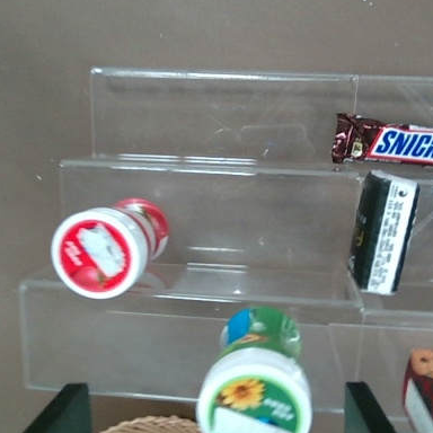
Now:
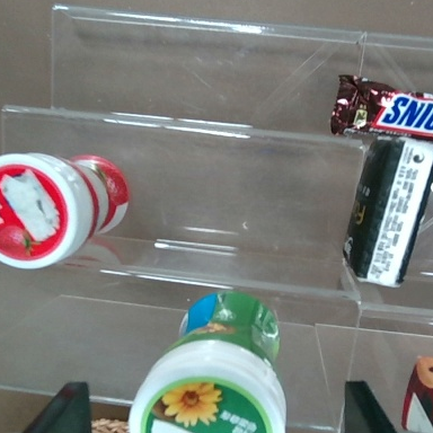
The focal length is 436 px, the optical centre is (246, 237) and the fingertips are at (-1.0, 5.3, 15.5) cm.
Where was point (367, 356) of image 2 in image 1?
[372, 349]
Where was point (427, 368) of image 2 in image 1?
[419, 358]
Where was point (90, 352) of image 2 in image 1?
[147, 360]
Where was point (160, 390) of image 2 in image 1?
[219, 386]
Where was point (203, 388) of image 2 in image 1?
[251, 383]
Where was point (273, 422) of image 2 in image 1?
[302, 404]
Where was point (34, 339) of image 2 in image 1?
[100, 352]
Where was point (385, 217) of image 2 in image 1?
[379, 240]
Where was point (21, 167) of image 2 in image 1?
[94, 221]
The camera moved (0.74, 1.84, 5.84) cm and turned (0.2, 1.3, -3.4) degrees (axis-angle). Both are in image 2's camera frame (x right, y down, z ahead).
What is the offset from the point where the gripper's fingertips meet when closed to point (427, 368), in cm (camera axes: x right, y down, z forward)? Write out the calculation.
Match in image 1: (419, 358)
Lens distortion: small
Without the rotation = (419, 358) rotated by (-0.2, -1.3, 3.4) degrees = (400, 368)
Shift in x = 400 - 427 = -27 px
Pixels from centre = 400 - 246 = 154 px
Depth = (focal length * move right - pixels from centre * move ahead) / shift = (436 * 0.74 - 154 * 5.84) / (-27) = (322.64 - 899.36) / (-27) = -576.72 / (-27) = 21.4 cm
Right of the camera = (x - centre x) * depth / focal length = (427 - 246) * 21.4 / 436 = 8.9 cm
Down from the camera = (y - centre y) * depth / focal length = (368 - 237) * 21.4 / 436 = 6.4 cm
Offset = (right, down, depth) - fingertips = (8.9, 6.4, 21.4) - (-1.0, 5.3, 15.5) = (9.9, 1.1, 5.9) cm
Between the fingers? no
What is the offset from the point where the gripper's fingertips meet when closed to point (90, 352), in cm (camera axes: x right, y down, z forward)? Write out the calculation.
Match in image 1: (147, 360)
Lens distortion: small
Without the rotation = (147, 360) rotated by (-0.2, -1.3, 3.4) degrees = (129, 356)
Shift in x = 129 - 90 = 39 px
Pixels from centre = 129 - 246 = -117 px
Depth = (focal length * move right - pixels from centre * move ahead) / shift = (436 * 0.74 - (-117) * 5.84) / 39 = (322.64 - (-683.28)) / 39 = 1005.92 / 39 = 25.8 cm
Right of the camera = (x - centre x) * depth / focal length = (90 - 246) * 25.8 / 436 = -9.2 cm
Down from the camera = (y - centre y) * depth / focal length = (352 - 237) * 25.8 / 436 = 6.8 cm
Offset = (right, down, depth) - fingertips = (-9.2, 6.8, 25.8) - (-1.0, 5.3, 15.5) = (-8.2, 1.5, 10.3) cm
Between the fingers? no
